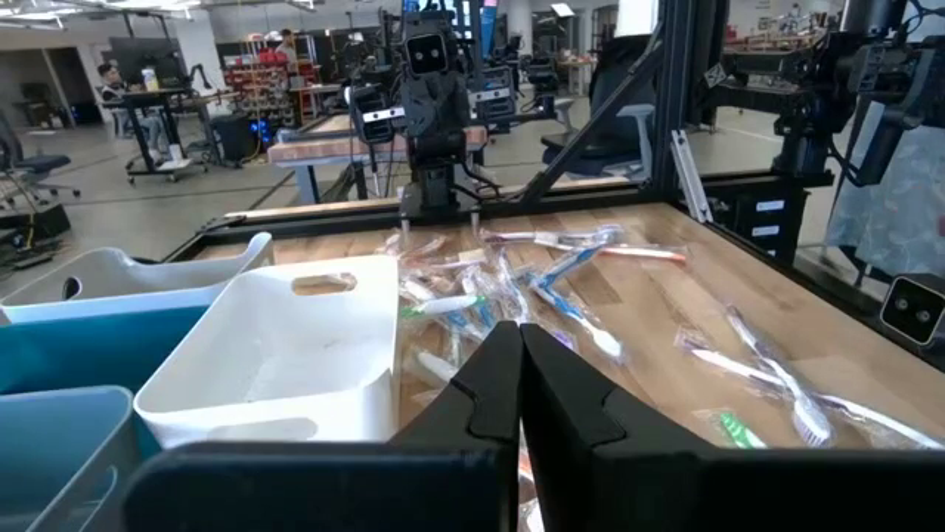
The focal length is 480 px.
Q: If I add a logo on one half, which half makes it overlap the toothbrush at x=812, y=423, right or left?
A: right
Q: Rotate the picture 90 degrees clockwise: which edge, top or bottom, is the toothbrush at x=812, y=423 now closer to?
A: bottom
